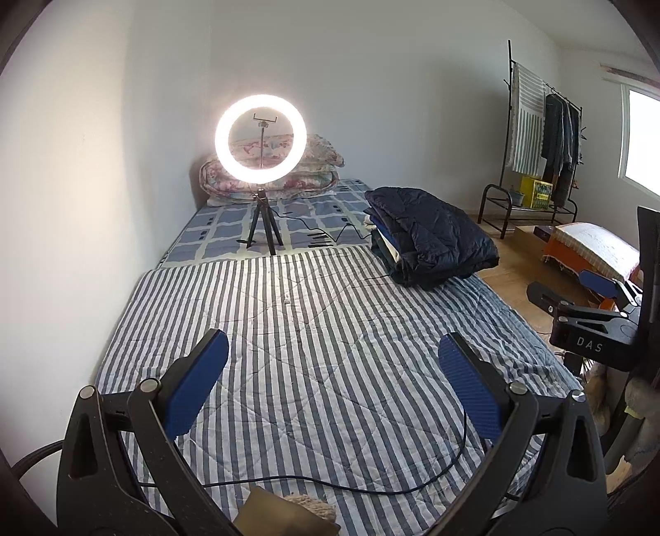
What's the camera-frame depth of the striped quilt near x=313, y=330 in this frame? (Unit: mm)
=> The striped quilt near x=313, y=330 sits about 489 mm away.
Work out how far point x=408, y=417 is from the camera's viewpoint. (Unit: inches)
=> Depth: 12.0 in.
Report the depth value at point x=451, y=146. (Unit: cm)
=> It's 182.4 cm away.
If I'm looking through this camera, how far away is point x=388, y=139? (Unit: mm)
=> Looks like 1711 mm.
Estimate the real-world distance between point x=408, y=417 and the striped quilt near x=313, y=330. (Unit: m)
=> I get 0.251 m.
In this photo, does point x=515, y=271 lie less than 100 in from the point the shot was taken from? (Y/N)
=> Y
